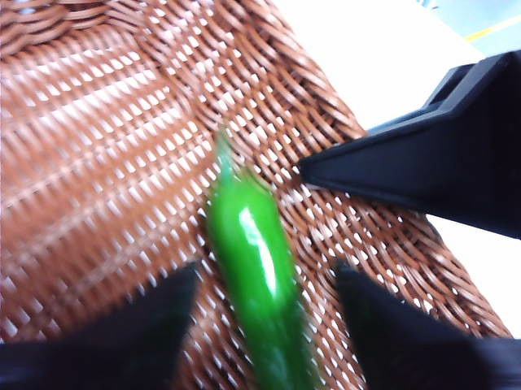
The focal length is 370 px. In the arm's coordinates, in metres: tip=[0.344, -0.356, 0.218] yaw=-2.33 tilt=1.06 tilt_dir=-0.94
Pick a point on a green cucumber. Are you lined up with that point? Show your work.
Green cucumber: pixel (253, 261)
Going straight down, the gripper lands at: (260, 280)
Gap right in the picture ~ -0.003 m
Gap up in the picture ~ 0.006 m
Picture right, in the arm's axes = (cos(yaw), sin(yaw)) = (cos(-2.33), sin(-2.33)) = (-0.688, -0.725)
Picture up, in the arm's axes = (-sin(yaw), cos(yaw)) = (0.725, -0.688)
Move = gap right * picture right + gap up * picture up = -0.003 * (-0.688, -0.725) + 0.006 * (0.725, -0.688) = (0.006, -0.002) m
Goal = tip + move = (0.344, -0.356) + (0.006, -0.002) = (0.350, -0.358) m
Length of the move = sqrt(0.006**2 + (-0.002)**2) = 0.006 m
Lined up (within 0.02 m)? 0.006 < 0.02, so yes
